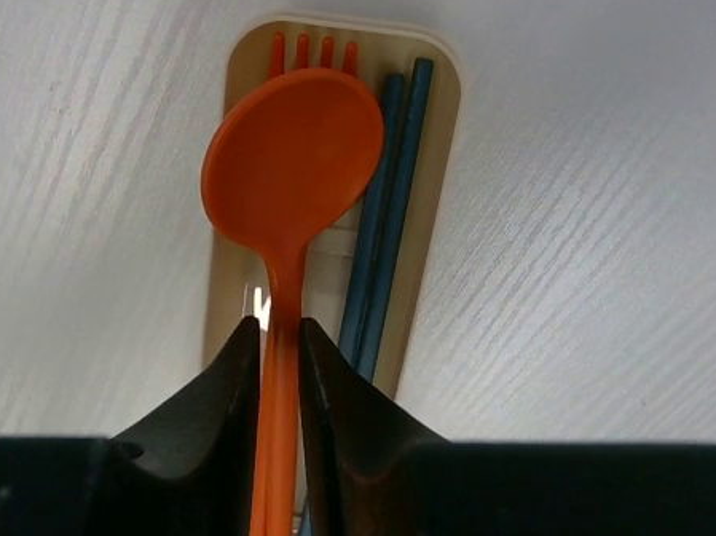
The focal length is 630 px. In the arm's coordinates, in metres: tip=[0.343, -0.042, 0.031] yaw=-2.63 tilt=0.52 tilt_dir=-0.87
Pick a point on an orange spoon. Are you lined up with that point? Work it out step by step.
Orange spoon: pixel (291, 160)
Spot straight below the gripper: (276, 340)
Gap right in the picture ≈ 0.004 m
Gap up in the picture ≈ 0.045 m
Picture right, in the arm's axes = (cos(yaw), sin(yaw)) = (cos(-2.63), sin(-2.63)) = (-0.872, -0.490)
Picture up, in the arm's axes = (-sin(yaw), cos(yaw)) = (0.490, -0.872)
Move = gap right · picture right + gap up · picture up = 0.004 · (-0.872, -0.490) + 0.045 · (0.490, -0.872) = (0.019, -0.041) m
New position = tip + move = (0.343, -0.042) + (0.019, -0.041) = (0.362, -0.083) m
Distance to move = √(0.019² + (-0.041)²) = 0.045 m
Lined up (within 0.02 m)? 0.045 ≥ 0.02, so no
